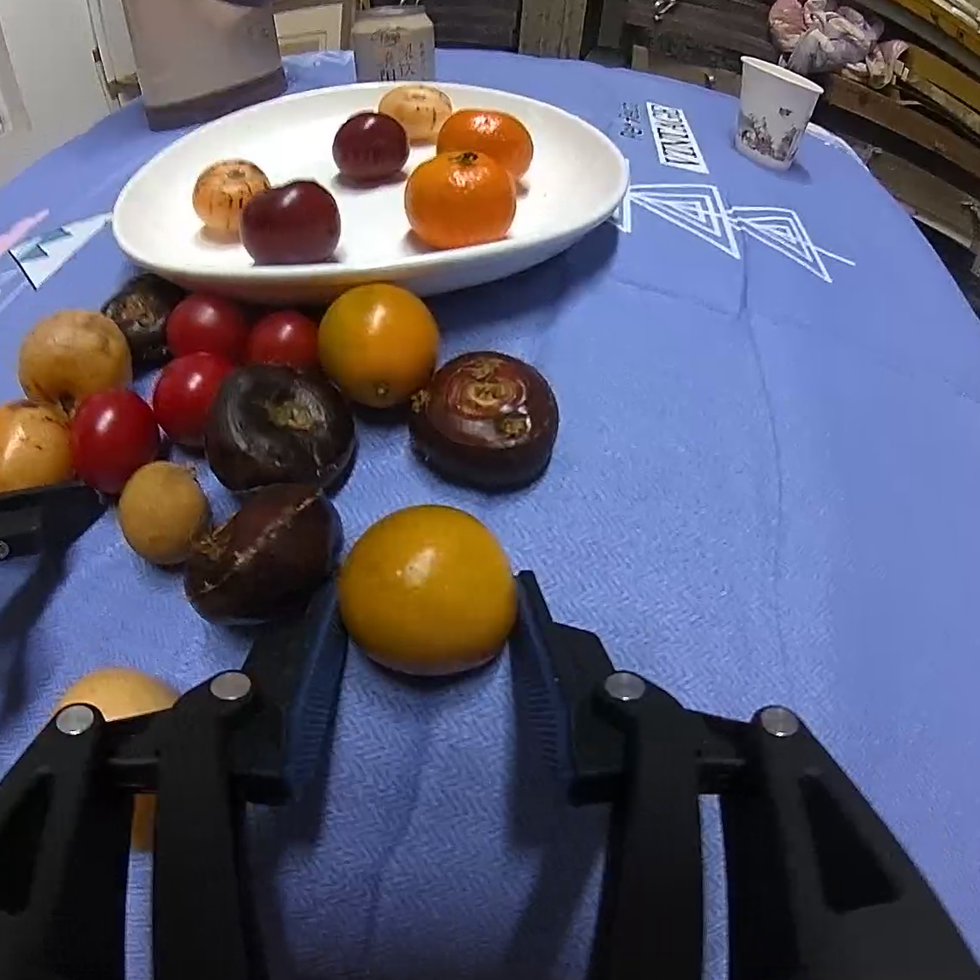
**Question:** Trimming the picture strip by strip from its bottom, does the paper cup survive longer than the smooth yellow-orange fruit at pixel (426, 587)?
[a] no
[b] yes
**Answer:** b

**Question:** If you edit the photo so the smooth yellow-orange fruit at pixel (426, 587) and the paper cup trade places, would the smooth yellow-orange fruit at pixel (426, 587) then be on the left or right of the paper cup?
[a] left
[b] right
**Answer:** b

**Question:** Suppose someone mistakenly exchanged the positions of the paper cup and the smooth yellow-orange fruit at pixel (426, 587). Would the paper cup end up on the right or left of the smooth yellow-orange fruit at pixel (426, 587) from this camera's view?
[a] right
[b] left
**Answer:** b

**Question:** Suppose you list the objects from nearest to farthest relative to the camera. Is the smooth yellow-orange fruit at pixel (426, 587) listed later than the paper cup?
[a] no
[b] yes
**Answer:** a

